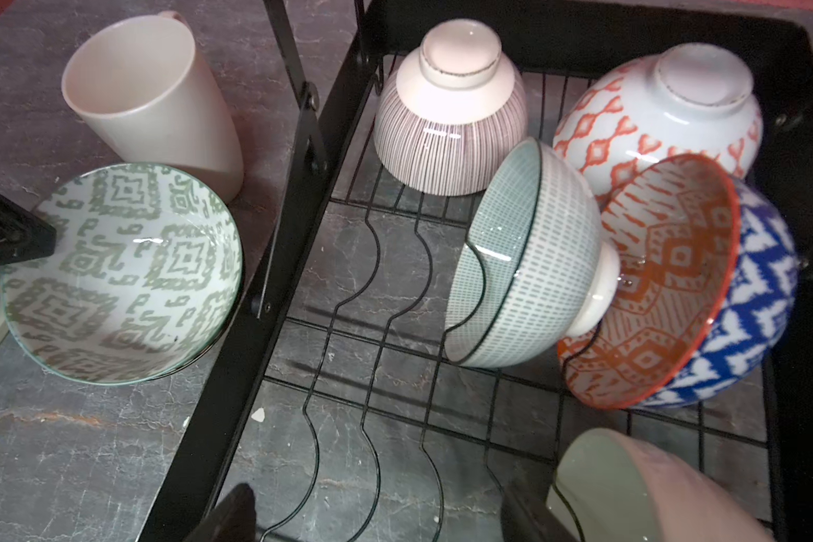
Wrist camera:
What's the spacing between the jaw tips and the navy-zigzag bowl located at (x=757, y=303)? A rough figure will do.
6 inches
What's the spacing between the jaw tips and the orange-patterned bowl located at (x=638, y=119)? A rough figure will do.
9 inches
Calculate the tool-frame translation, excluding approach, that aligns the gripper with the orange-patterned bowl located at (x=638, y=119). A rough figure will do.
6 inches right and 3 inches up
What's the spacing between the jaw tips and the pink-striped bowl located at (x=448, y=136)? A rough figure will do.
8 inches
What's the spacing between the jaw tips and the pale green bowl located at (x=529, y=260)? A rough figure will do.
4 inches
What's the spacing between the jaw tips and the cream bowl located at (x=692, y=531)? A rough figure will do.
4 inches
